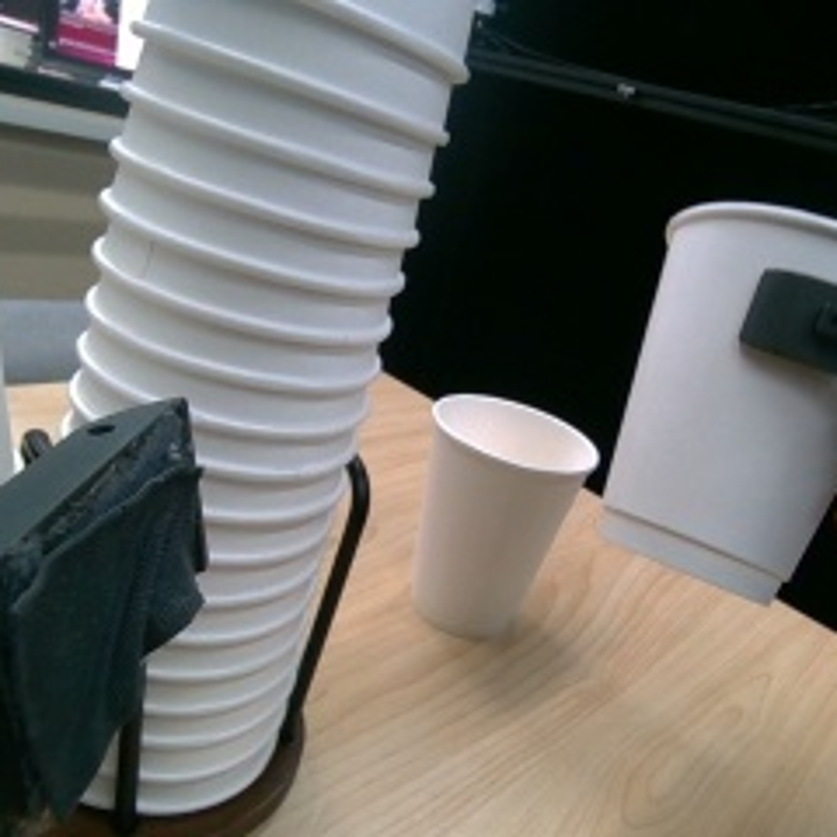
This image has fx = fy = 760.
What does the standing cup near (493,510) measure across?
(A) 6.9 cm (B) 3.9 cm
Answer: A
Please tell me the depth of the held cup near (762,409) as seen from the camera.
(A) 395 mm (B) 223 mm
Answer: B
